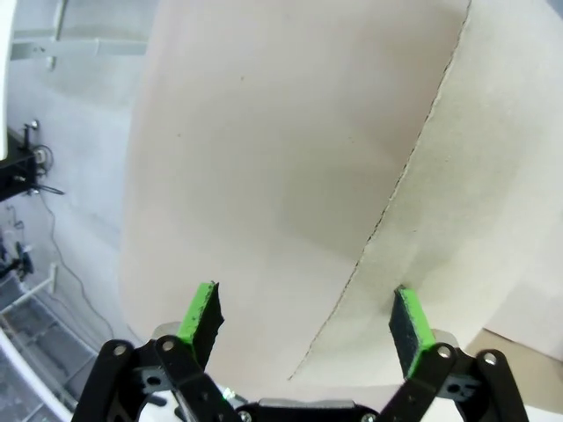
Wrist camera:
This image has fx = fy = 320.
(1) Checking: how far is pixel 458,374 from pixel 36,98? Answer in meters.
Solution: About 2.520 meters, straight-line.
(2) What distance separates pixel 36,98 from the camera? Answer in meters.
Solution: It's about 1.645 meters away.
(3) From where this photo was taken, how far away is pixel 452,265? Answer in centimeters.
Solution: Somewhere near 15.1 centimeters.
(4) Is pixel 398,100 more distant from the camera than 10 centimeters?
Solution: yep
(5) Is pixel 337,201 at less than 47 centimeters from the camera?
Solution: yep
